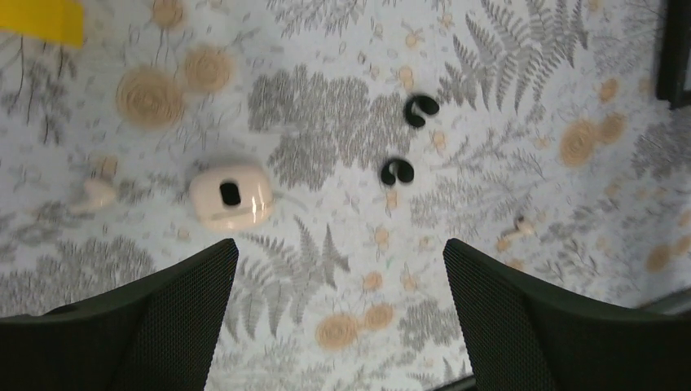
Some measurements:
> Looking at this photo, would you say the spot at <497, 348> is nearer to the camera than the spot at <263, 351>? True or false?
true
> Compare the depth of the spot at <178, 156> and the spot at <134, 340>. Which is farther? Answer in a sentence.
Of the spot at <178, 156> and the spot at <134, 340>, the more distant from the viewpoint is the spot at <178, 156>.
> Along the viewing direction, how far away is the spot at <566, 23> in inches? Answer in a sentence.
The picture puts the spot at <566, 23> at a depth of 11.6 in.
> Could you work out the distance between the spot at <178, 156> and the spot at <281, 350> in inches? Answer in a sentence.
The real-world distance between the spot at <178, 156> and the spot at <281, 350> is approximately 7.3 in.
